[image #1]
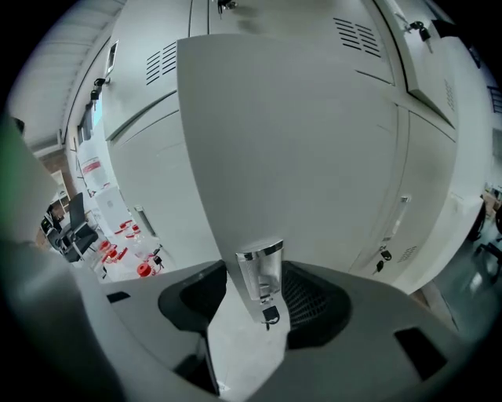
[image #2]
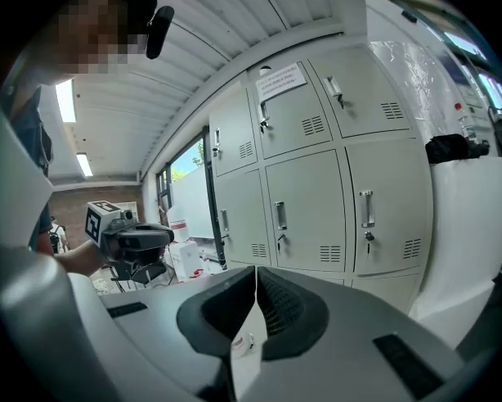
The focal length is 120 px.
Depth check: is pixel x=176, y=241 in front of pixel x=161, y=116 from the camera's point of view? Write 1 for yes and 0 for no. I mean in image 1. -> 0
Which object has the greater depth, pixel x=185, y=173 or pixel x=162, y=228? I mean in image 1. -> pixel x=162, y=228
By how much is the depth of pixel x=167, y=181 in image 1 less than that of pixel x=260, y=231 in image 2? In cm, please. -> 34.6
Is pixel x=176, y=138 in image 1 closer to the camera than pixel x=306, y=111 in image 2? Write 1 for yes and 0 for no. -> 1
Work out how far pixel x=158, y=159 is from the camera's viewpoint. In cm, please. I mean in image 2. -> 259.5
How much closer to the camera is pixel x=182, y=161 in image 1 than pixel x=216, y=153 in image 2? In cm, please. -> 49.4
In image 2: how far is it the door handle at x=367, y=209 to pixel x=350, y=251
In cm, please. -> 15.5
